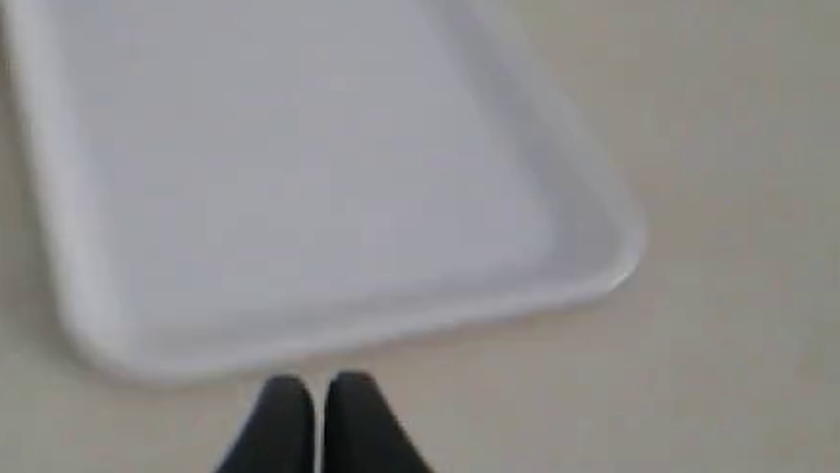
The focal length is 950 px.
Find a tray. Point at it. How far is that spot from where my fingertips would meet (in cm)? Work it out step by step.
Where the fingertips would meet: pixel (321, 441), depth ≈ 12.0 cm
Tray: pixel (302, 151), depth ≈ 34.3 cm
Ahead = object depth − fingertip depth = 34.3 − 12.0 = 22.3 cm
Right of the fingertips ≈ -0.8 cm
Down from the fingertips ≈ -4.5 cm
Straight-line distance = √(ahead² + right² + down²) = √(22.3² + (-0.8)² + (-4.5)²) = 22.8 cm
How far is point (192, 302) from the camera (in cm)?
29.8
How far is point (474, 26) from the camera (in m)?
0.396
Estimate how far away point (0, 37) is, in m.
0.364
